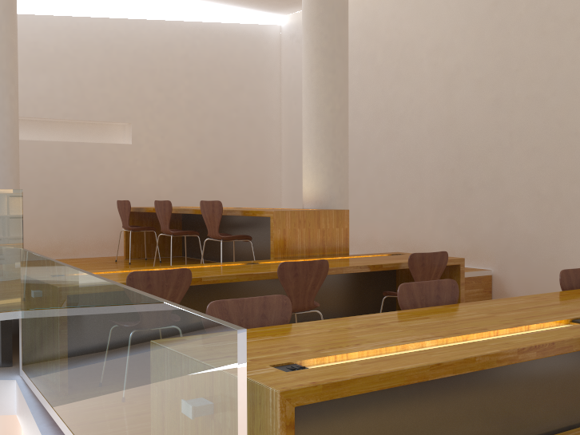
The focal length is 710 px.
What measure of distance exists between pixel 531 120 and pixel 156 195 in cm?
457

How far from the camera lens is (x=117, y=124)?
8.80 meters

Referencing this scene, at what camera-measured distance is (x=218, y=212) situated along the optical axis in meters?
5.83

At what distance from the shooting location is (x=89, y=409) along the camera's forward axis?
9.70 feet

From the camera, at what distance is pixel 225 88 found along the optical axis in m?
9.43

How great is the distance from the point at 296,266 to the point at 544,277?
3120 mm

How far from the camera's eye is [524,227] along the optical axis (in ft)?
21.9

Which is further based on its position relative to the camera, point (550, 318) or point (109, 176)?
point (109, 176)

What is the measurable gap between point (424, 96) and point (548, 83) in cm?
152

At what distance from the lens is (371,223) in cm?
843

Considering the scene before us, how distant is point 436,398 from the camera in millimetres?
2106

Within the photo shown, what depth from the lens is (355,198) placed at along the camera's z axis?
865 cm

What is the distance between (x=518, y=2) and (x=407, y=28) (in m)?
1.45

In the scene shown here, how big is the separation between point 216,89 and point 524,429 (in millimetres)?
7607

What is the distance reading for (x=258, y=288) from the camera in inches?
213

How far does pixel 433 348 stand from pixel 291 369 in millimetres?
528

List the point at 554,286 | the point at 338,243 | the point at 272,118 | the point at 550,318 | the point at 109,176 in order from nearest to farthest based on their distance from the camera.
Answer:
the point at 550,318 < the point at 338,243 < the point at 554,286 < the point at 109,176 < the point at 272,118

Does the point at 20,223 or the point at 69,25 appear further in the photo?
the point at 69,25

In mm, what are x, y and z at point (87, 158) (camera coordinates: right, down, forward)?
(-2421, -707, 8378)

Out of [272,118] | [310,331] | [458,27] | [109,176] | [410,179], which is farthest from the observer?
[272,118]

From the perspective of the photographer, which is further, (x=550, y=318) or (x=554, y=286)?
(x=554, y=286)

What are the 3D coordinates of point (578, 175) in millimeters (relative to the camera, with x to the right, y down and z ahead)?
(2482, -365, 6203)

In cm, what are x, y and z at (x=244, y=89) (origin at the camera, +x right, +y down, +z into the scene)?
(-61, -174, 960)
